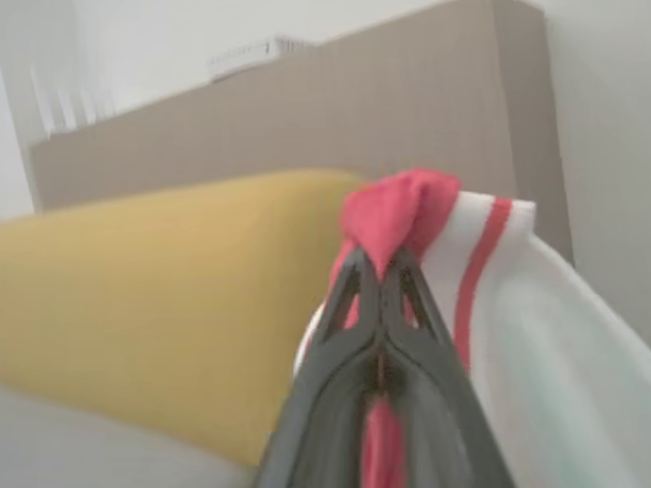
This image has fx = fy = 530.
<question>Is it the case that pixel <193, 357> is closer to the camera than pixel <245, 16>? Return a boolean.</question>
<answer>true</answer>
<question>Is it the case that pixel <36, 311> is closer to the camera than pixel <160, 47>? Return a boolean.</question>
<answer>true</answer>
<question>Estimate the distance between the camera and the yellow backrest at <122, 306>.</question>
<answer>That's 874 millimetres.</answer>
